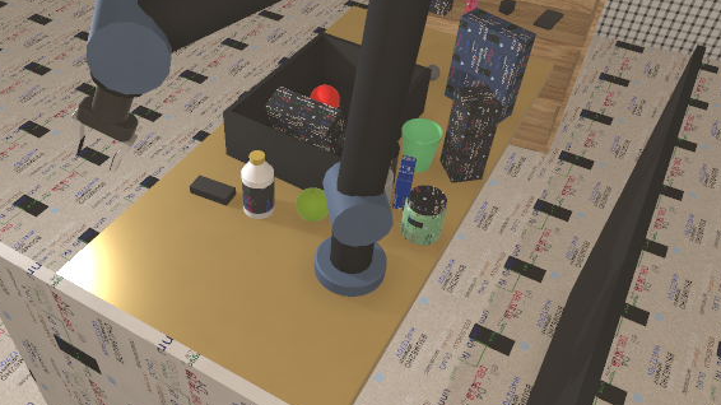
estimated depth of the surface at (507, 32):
1.49 m
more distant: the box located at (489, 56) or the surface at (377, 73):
the box located at (489, 56)
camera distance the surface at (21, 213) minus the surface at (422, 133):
0.88 m
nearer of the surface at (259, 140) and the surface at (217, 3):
the surface at (217, 3)
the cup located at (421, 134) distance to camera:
1.47 m
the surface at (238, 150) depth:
1.42 m
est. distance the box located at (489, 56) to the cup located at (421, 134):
0.25 m
